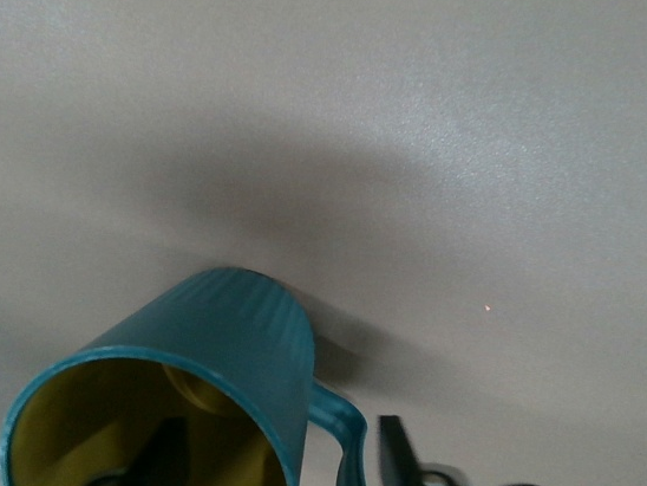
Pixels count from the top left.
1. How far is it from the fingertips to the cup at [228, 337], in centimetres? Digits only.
5.1
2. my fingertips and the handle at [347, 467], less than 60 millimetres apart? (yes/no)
yes
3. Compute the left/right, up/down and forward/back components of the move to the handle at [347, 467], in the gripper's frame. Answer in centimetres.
right: 2.5; down: 2.0; forward: 1.2
